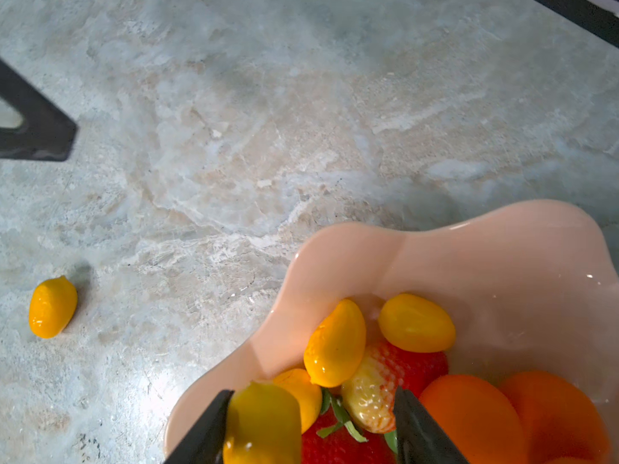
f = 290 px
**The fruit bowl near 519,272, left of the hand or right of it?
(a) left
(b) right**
(b) right

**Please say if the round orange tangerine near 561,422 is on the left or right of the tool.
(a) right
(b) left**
(a) right

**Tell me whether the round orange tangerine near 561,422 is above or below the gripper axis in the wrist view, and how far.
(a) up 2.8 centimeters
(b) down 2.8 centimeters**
(b) down 2.8 centimeters

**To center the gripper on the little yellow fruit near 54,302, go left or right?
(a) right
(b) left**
(b) left

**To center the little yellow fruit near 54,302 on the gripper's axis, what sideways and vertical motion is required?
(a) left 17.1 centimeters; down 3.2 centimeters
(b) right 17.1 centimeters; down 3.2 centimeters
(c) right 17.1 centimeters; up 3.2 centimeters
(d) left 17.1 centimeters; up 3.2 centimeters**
(a) left 17.1 centimeters; down 3.2 centimeters

